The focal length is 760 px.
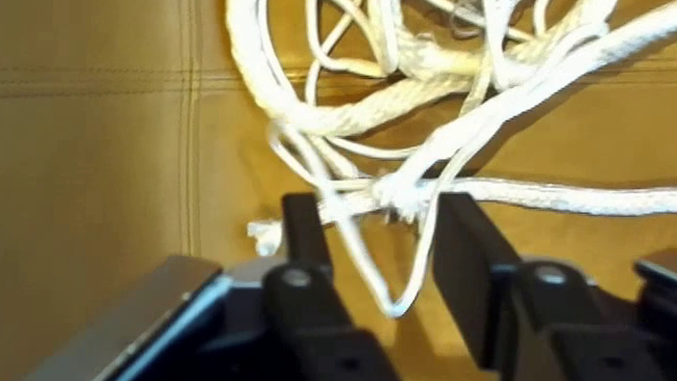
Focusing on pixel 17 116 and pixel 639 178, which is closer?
pixel 17 116

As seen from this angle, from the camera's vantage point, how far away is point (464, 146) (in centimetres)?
44.3

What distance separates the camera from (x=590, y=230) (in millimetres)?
450

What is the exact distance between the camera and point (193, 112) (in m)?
0.456

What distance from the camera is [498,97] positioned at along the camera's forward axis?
1.431 feet

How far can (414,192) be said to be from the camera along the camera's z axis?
0.445 m

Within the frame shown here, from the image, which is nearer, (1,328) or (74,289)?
(1,328)

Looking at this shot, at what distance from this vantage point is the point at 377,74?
1.499 feet

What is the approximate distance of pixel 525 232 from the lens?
456 mm

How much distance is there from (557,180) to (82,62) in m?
0.270

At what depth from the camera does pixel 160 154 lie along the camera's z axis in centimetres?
44.0

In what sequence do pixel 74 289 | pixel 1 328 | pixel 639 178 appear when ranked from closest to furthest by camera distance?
pixel 1 328, pixel 74 289, pixel 639 178

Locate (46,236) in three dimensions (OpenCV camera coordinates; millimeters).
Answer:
(-143, 22, 359)

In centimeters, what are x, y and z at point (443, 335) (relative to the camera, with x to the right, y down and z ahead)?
(6.2, 8.7, 47.0)

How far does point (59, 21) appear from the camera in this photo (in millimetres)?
356

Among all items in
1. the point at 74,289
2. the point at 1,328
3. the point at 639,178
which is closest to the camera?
the point at 1,328

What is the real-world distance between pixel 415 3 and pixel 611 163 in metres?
0.141

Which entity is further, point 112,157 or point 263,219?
point 263,219

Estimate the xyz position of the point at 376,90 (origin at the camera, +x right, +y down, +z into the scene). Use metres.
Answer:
(0.022, -0.060, 0.459)

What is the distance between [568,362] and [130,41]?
1.155ft

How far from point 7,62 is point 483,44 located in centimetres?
25.9

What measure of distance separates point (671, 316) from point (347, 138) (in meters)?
0.340

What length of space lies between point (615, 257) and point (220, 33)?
0.263 m
